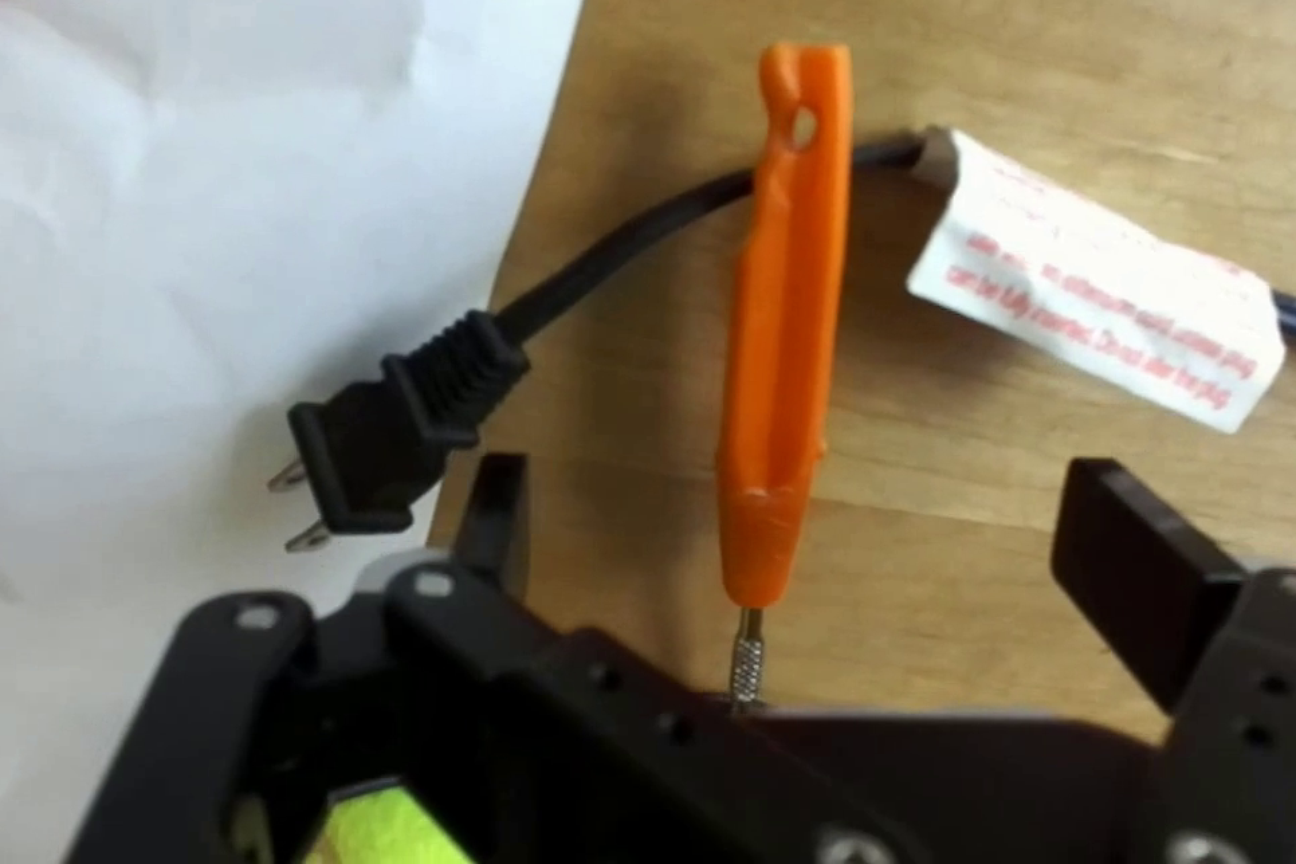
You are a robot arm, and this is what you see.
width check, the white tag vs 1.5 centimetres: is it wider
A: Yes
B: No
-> A
